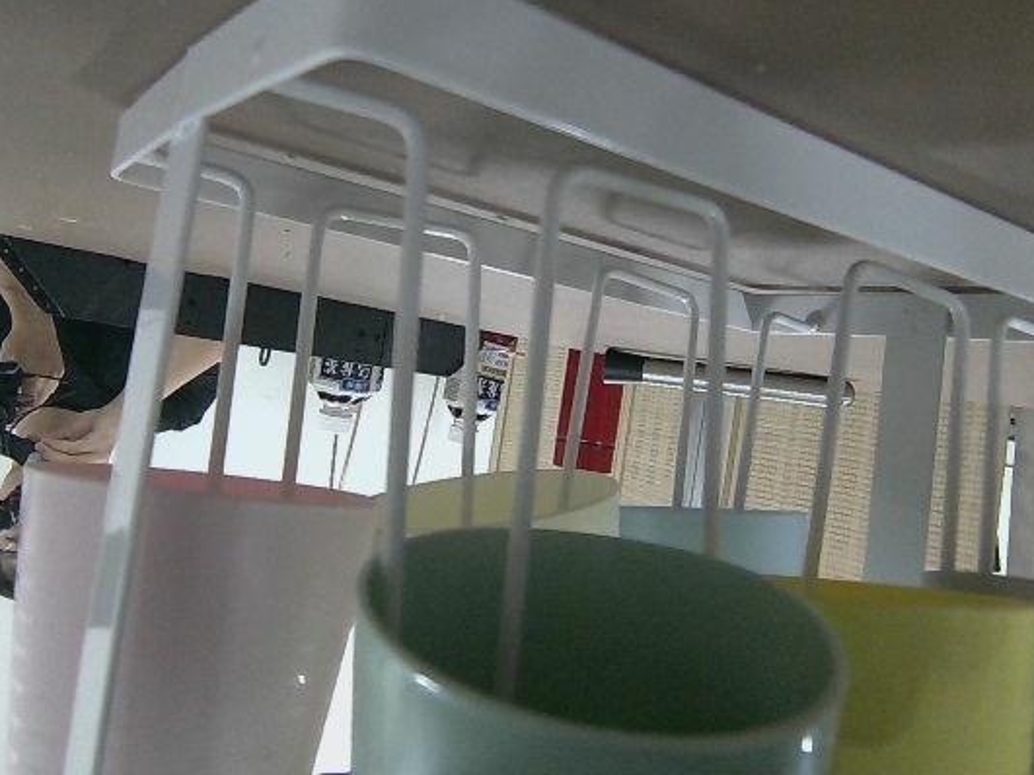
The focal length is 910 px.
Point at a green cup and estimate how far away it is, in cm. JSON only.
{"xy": [672, 663], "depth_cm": 16.0}
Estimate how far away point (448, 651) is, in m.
0.155
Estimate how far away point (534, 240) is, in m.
0.269
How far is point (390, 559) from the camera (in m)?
0.142
